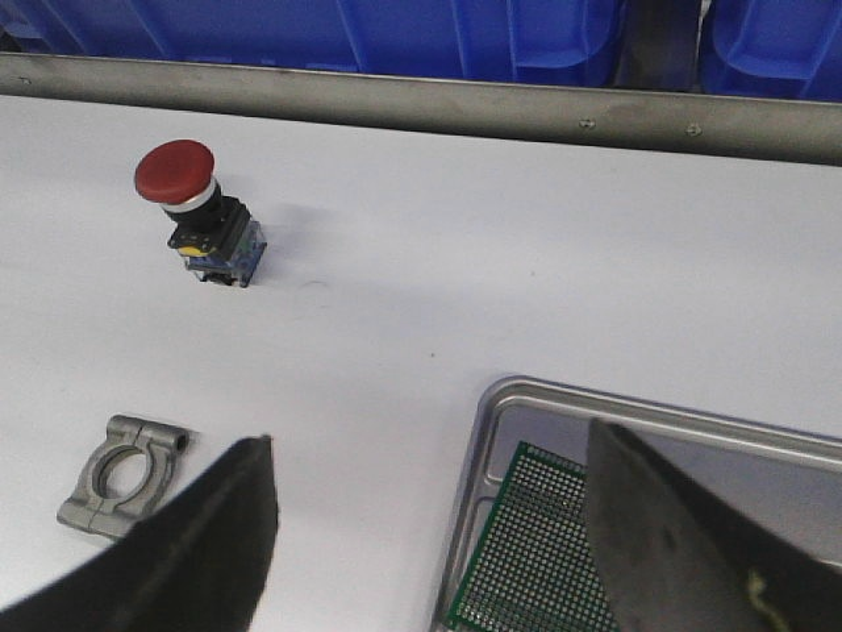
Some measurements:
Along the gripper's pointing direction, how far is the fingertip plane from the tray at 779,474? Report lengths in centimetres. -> Around 12.2 cm
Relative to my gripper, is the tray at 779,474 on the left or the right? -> Right
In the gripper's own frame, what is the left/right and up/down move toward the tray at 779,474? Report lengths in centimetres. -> 14.0 cm to the right, then 8.4 cm down
